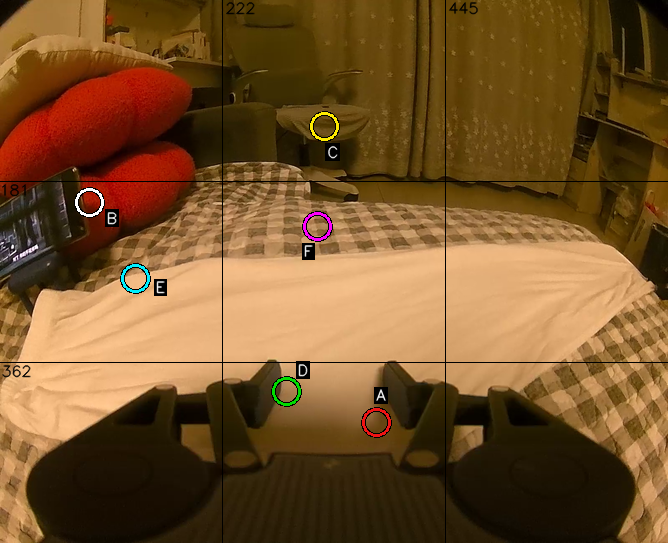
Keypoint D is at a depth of 0.16 m.
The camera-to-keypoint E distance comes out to 0.22 m.
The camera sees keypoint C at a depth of 1.12 m.
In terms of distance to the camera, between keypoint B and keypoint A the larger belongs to keypoint B.
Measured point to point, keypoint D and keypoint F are 0.20 m apart.
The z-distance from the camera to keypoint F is 0.32 m.
